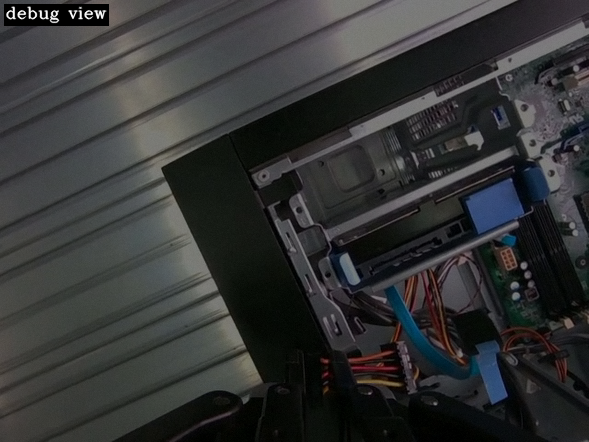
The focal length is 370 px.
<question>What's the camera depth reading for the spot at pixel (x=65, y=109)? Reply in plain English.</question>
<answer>Around 337 millimeters.</answer>
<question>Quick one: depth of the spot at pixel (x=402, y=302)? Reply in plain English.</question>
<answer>The camera is 233 millimeters from the spot at pixel (x=402, y=302).</answer>
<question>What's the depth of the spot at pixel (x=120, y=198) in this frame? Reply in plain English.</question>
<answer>Estimated at 343 millimeters.</answer>
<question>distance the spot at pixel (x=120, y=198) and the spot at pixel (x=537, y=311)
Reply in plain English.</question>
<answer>Somewhere around 403 millimeters.</answer>
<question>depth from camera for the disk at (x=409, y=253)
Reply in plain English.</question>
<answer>Estimated at 191 millimeters.</answer>
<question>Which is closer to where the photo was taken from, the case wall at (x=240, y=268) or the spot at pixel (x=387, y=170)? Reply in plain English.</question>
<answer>The case wall at (x=240, y=268) is nearer the lens.</answer>
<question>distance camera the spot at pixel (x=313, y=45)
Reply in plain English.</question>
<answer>The depth is 335 millimeters.</answer>
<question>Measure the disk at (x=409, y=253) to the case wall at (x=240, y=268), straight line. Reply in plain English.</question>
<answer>Estimated: 89 millimeters.</answer>
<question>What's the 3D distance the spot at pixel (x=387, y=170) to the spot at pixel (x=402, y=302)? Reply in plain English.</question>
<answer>Close to 145 millimeters.</answer>
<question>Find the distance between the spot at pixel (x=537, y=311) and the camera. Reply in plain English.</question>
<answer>Roughly 333 millimeters from the viewpoint.</answer>
